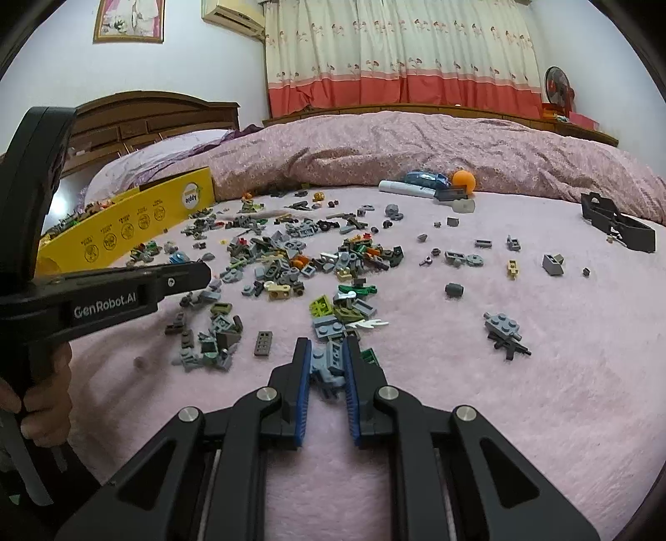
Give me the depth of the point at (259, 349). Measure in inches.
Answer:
5.1 in, roughly.
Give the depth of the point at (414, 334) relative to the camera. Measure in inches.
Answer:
The depth is 5.0 in.
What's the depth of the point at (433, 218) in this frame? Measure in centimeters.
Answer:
The camera is 26.0 cm from the point at (433, 218).
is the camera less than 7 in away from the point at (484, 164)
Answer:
no
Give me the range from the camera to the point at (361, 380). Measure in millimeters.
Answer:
Roughly 85 mm.
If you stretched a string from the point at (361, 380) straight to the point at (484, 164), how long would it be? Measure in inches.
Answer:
Straight line: 17.5 in.
